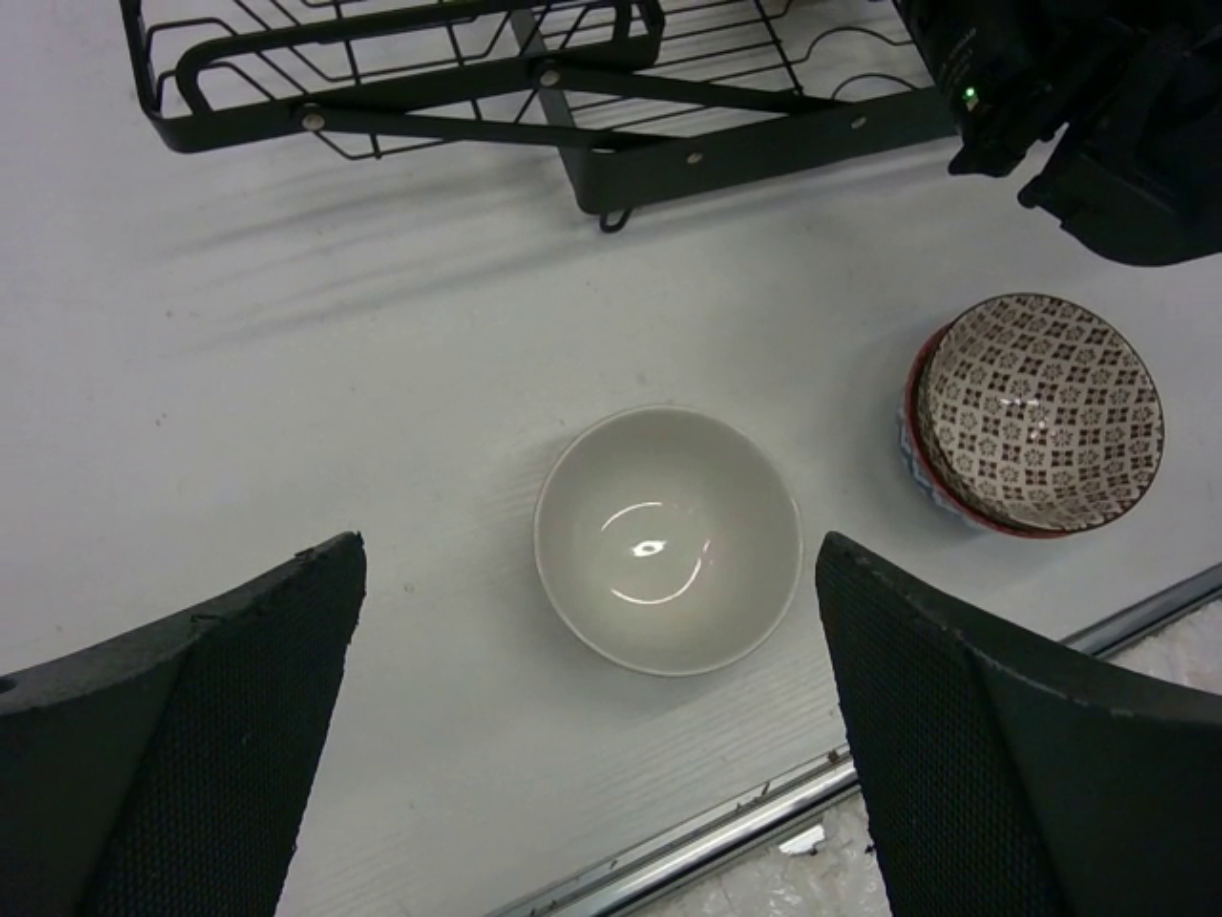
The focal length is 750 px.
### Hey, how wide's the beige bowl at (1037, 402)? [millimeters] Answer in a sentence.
A gripper closing on the beige bowl at (1037, 402) needs an opening of about 115 millimeters.

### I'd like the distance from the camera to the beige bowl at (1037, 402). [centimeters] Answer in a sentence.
In this image, the depth of the beige bowl at (1037, 402) is roughly 37.5 centimeters.

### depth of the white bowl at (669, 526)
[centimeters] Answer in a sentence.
Relative to the camera, the white bowl at (669, 526) sits at a depth of 38.5 centimeters.

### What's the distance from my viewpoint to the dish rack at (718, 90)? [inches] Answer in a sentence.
The range from the camera to the dish rack at (718, 90) is 13.9 inches.

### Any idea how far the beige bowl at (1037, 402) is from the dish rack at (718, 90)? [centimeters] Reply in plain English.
Straight-line distance, the beige bowl at (1037, 402) to the dish rack at (718, 90): 22.2 centimeters.

